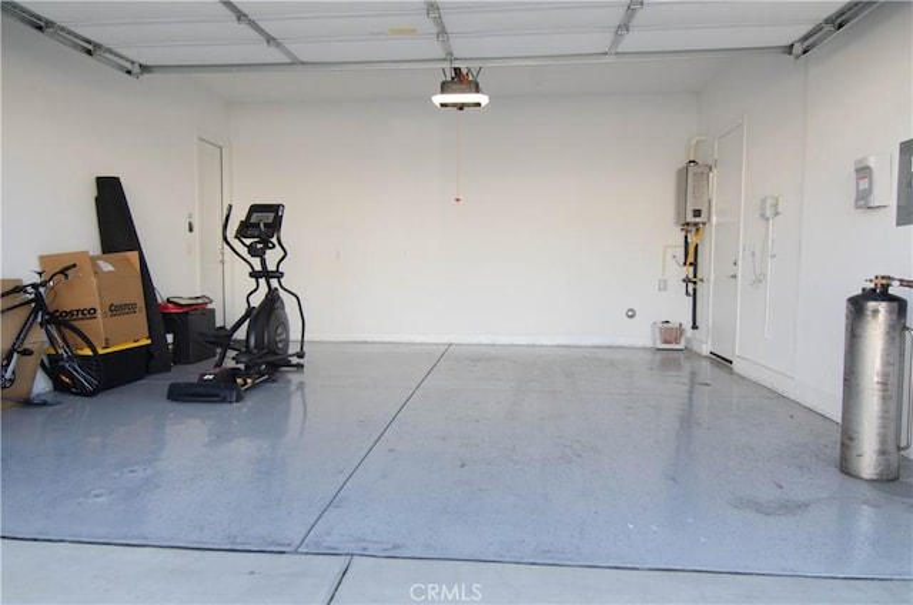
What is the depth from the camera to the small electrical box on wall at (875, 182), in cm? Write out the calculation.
Edges: (872, 155), (872, 209)
Real size across the view ~ 32.5 cm
Size in pixels = 209 - 155 = 54 px
Focal length ~ 560 px
Distance = focal length * real size / size in pixels = 560 * 32.5 / 54 = 337.0 cm
